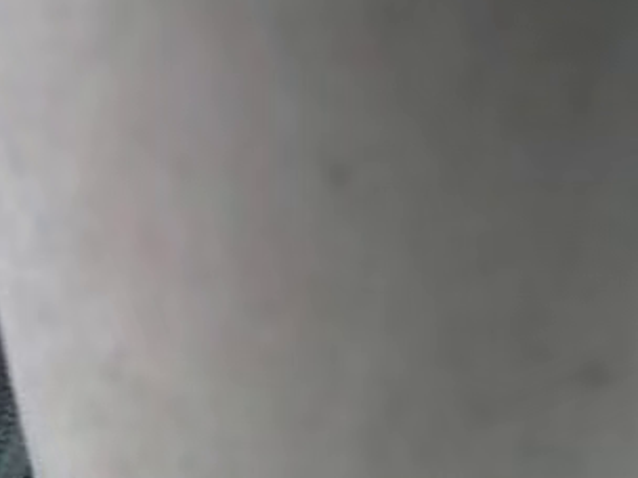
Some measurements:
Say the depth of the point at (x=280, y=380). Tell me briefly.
It's roughly 5 cm from the lens.
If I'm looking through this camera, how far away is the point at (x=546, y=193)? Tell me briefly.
Close to 5 cm.
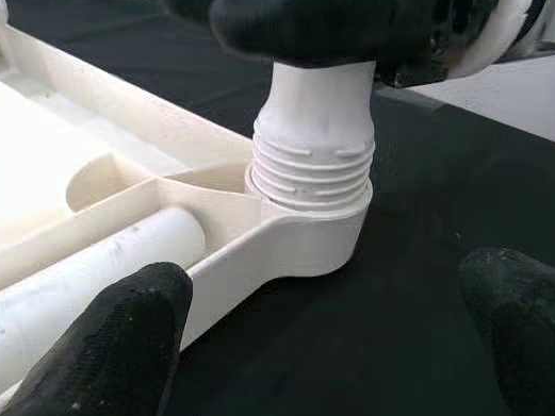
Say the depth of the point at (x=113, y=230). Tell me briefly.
It's roughly 18 cm from the lens.
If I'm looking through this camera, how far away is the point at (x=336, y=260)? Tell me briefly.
Close to 21 cm.
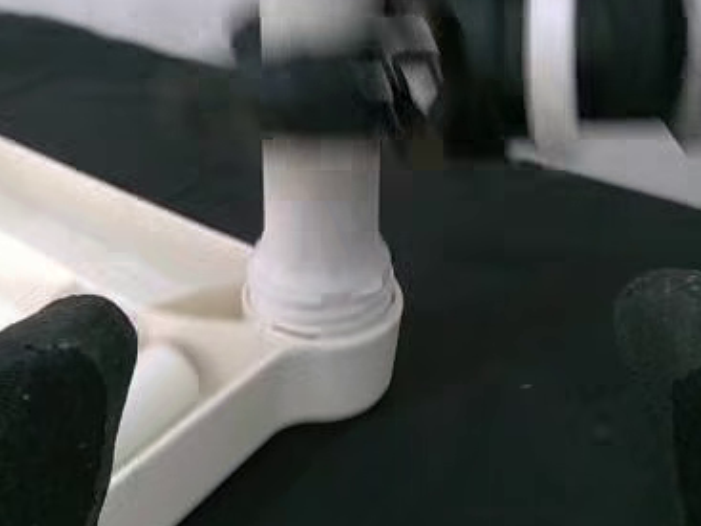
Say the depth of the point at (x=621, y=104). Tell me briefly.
It's roughly 20 cm from the lens.
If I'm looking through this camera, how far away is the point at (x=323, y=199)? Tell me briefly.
Close to 26 cm.
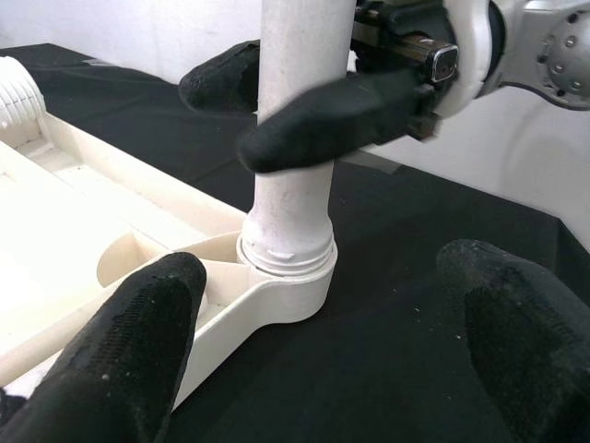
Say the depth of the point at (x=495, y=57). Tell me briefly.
It's roughly 18 cm from the lens.
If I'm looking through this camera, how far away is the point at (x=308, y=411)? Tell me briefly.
Close to 20 cm.
